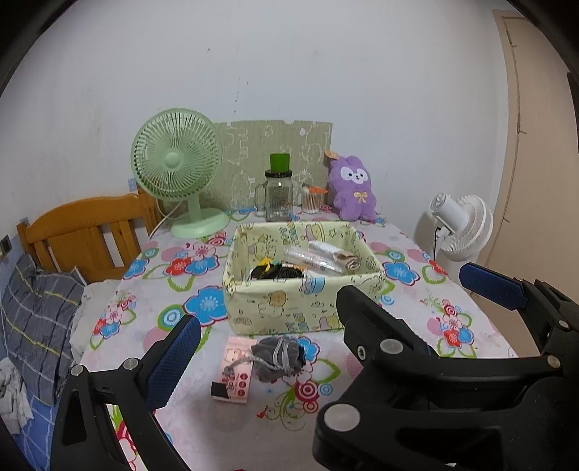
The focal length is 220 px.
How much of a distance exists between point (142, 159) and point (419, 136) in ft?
2.962

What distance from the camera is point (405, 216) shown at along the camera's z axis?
840mm

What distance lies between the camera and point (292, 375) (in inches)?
9.39

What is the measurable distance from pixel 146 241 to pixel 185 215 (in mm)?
233

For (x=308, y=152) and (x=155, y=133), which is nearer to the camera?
(x=155, y=133)

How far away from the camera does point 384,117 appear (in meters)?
0.619

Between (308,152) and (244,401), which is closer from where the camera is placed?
(244,401)

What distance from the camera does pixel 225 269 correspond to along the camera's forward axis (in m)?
0.257

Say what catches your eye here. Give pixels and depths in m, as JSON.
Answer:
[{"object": "fabric bin", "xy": [300, 308], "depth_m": 0.261}]

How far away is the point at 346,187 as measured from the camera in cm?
61.4

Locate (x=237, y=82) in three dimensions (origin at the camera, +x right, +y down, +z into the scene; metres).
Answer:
(-0.159, -0.501, 0.497)

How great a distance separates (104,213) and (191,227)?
0.407 meters

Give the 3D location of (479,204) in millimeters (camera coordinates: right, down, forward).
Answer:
(721, -188, 613)

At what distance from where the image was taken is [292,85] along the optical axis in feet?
1.739

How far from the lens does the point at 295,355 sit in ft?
0.753

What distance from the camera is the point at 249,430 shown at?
176 mm

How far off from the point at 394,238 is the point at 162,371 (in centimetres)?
58.7

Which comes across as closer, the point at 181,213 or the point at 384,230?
the point at 384,230
